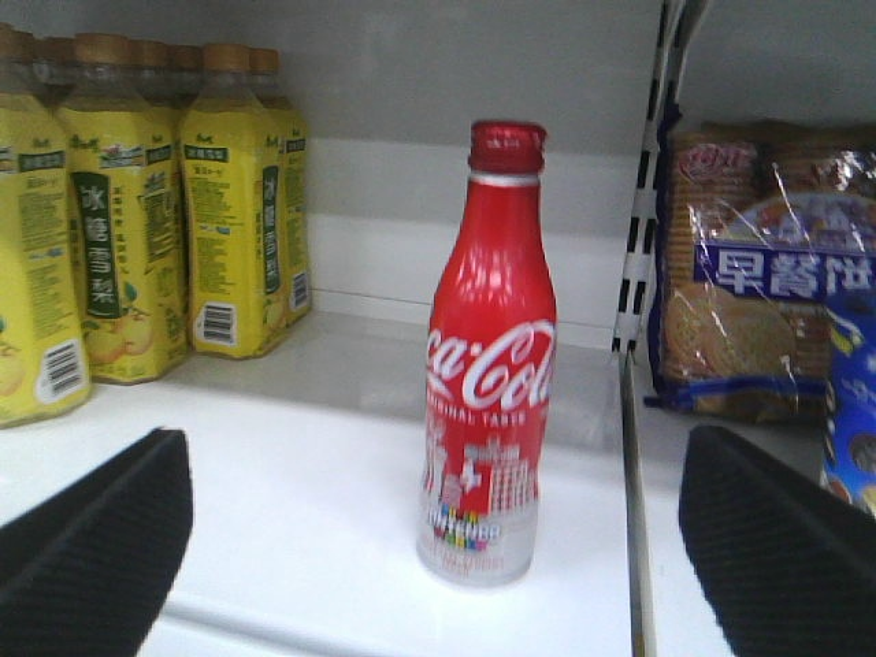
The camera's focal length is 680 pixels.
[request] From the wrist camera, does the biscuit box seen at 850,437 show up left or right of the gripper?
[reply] right
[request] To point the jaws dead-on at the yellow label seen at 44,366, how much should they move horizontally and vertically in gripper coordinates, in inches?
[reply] 8.6 inches left; 3.9 inches down
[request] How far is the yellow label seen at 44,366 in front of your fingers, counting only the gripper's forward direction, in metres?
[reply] 0.243 metres
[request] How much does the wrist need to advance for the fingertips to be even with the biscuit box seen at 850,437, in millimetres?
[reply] 166 millimetres
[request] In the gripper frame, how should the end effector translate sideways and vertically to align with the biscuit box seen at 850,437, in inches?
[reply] 7.5 inches right; 3.9 inches down
